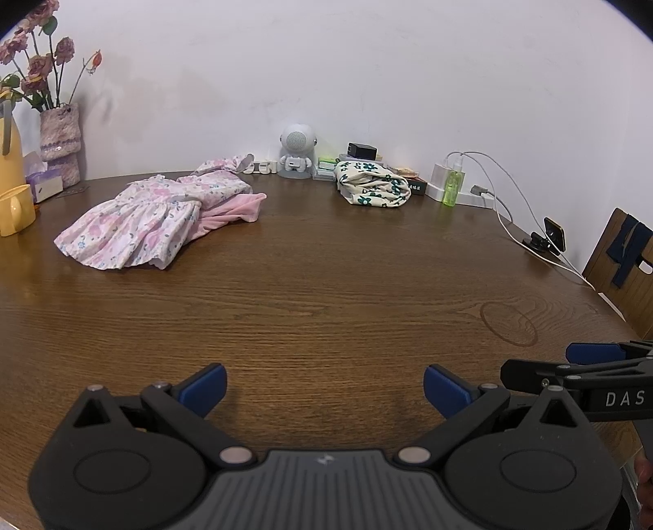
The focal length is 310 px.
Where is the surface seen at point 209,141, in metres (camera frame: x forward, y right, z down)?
(0.672, -0.301, -0.395)

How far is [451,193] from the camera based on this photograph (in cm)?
66.4

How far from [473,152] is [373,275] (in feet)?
2.23

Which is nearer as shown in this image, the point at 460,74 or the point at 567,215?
the point at 460,74

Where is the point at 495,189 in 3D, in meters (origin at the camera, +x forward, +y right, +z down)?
(0.807, 0.534, -0.329)

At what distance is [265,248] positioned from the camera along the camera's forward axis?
14.17 inches

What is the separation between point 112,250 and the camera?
0.928ft

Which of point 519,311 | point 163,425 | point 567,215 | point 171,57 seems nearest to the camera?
point 163,425

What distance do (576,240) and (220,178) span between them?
131.6cm

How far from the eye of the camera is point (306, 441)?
6.42 inches

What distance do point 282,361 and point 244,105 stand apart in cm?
69.4

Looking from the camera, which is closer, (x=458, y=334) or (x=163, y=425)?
(x=163, y=425)

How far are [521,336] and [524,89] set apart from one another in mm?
856

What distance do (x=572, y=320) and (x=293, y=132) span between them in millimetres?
668

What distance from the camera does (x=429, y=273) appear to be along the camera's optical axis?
0.36 metres

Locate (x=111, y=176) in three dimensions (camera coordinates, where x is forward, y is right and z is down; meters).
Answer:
(0.672, -0.628, -0.343)

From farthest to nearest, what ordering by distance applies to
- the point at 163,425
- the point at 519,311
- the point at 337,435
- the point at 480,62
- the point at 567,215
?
the point at 567,215, the point at 480,62, the point at 519,311, the point at 337,435, the point at 163,425

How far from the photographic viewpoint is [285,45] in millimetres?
551

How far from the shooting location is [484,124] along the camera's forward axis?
2.270 ft

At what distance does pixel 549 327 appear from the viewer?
296 millimetres

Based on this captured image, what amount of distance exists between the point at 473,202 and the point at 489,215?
0.06 metres

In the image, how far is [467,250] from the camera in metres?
0.45

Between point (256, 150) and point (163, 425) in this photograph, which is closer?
point (163, 425)
